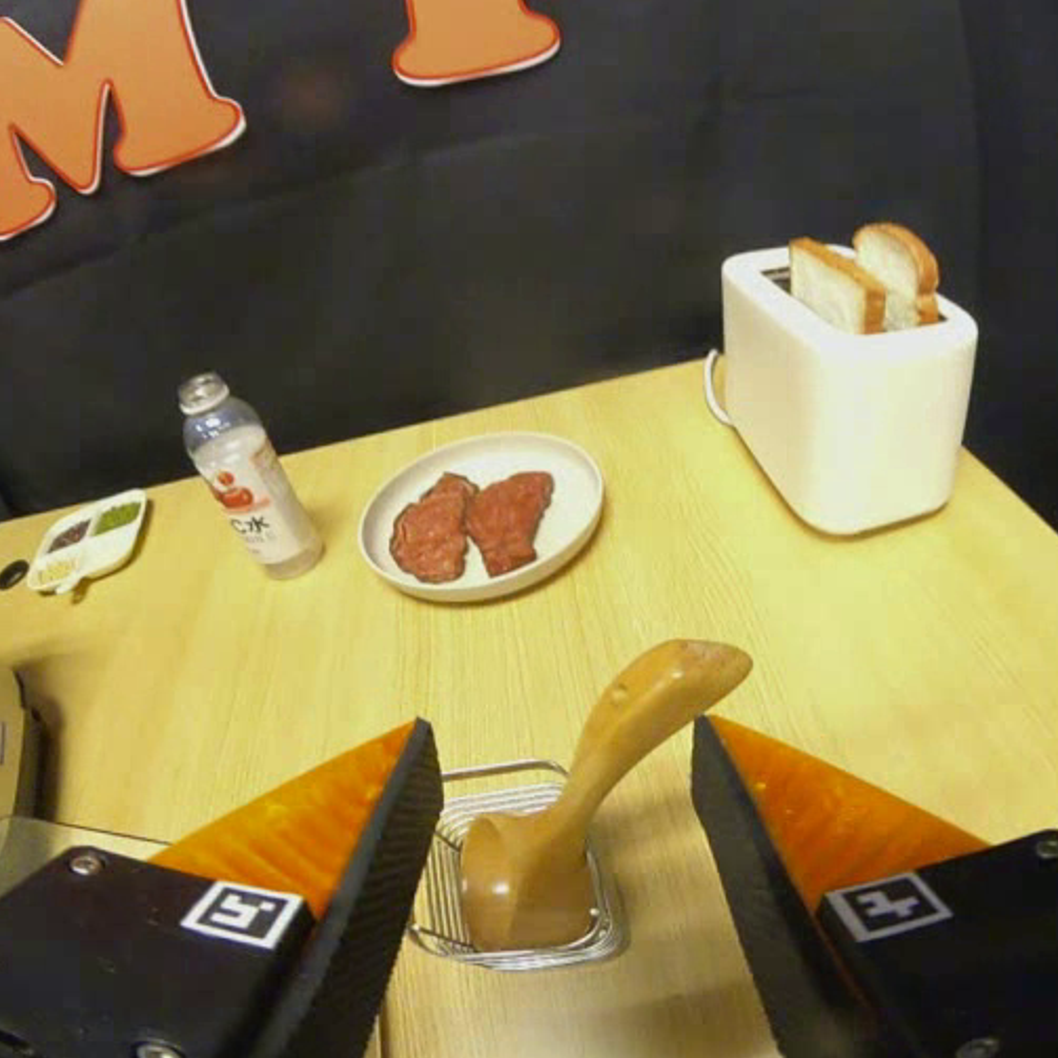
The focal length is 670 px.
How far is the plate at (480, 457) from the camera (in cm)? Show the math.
Physical size ≈ 19.1 cm
Edges: (366, 557), (603, 478)
Size in pixels = sqrt((603 - 366)^2 + (557 - 478)^2) = 250 px
Distance from the camera = focal length * physical size / size in pixels = 670 * 19.1 / 250 = 51.2 cm
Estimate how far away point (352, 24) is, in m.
0.470
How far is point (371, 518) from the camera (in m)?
0.514
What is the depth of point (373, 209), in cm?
57.6
